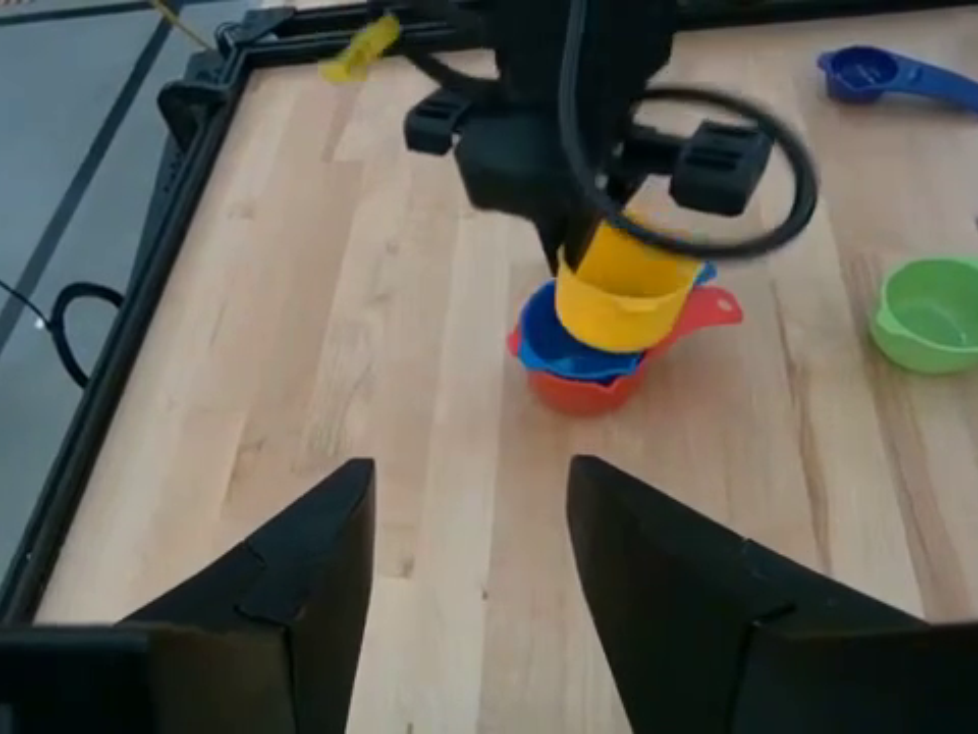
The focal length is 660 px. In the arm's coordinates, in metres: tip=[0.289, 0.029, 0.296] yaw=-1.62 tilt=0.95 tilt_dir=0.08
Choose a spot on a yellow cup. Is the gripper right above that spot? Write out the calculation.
Yellow cup: pixel (622, 298)
Where the gripper would land: (536, 716)
Offset right in the picture ≈ 0.066 m
Offset up in the picture ≈ 0.184 m
Picture right, in the arm's axes = (cos(yaw), sin(yaw)) = (cos(-1.62), sin(-1.62)) = (-0.049, -0.999)
Picture up, in the arm's axes = (-sin(yaw), cos(yaw)) = (0.999, -0.049)
Move = offset right × picture right + offset up × picture up = 0.066 × (-0.049, -0.999) + 0.184 × (0.999, -0.049) = (0.181, -0.075) m
New position = tip + move = (0.289, 0.029) + (0.181, -0.075) = (0.470, -0.046) m
Length of the move = √(0.181² + (-0.075)²) = 0.196 m
Lined up (within 0.02 m)? 0.196 ≥ 0.02, so no
